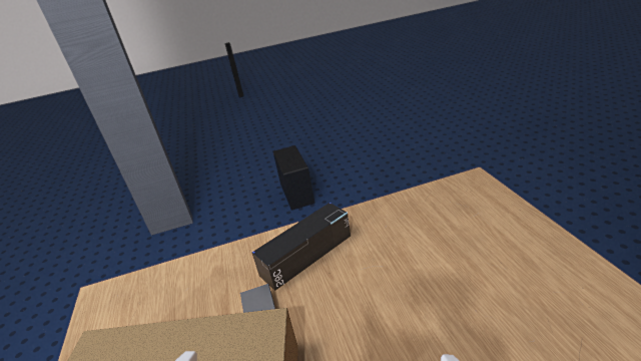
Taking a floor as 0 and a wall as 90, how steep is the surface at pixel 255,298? About 0 degrees
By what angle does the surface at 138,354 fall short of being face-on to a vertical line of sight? About 0 degrees
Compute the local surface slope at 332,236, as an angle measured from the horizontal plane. About 90 degrees
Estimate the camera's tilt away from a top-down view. About 58 degrees
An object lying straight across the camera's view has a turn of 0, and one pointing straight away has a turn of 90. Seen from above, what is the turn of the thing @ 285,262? About 41 degrees
